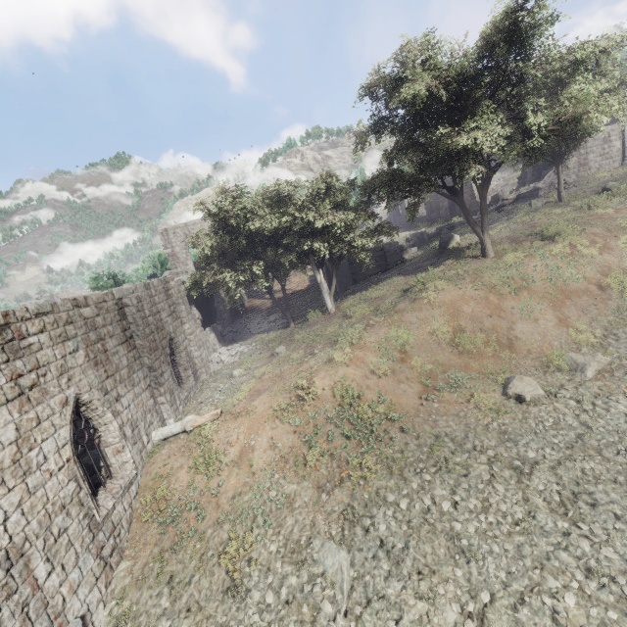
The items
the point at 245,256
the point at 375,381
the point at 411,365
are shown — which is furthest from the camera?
the point at 245,256

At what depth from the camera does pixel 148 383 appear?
1290cm

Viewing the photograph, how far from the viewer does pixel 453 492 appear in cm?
848

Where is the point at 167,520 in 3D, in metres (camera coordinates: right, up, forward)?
(-4.32, -6.11, 9.24)

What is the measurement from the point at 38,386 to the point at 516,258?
2017cm

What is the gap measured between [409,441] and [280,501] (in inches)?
170

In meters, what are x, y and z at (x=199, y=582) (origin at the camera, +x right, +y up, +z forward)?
(-2.88, -6.78, 7.90)

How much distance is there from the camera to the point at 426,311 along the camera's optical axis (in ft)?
48.4

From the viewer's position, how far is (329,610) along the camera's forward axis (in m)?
6.84

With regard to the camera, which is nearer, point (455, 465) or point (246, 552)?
point (246, 552)

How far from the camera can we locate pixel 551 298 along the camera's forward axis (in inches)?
574

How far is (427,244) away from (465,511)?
2800cm

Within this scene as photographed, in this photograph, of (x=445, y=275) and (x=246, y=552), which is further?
(x=445, y=275)

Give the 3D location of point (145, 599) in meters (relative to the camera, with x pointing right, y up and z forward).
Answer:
(-4.24, -7.21, 7.91)

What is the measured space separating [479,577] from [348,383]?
20.7ft

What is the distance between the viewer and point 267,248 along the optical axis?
62.1ft

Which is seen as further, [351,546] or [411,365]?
[411,365]

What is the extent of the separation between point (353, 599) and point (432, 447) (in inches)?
176

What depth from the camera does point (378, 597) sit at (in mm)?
6879

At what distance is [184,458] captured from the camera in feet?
35.3

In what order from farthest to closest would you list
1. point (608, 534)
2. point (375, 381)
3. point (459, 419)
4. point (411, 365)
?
point (411, 365)
point (375, 381)
point (459, 419)
point (608, 534)

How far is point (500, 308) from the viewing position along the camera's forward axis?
14438 mm

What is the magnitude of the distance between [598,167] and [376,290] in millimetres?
27296
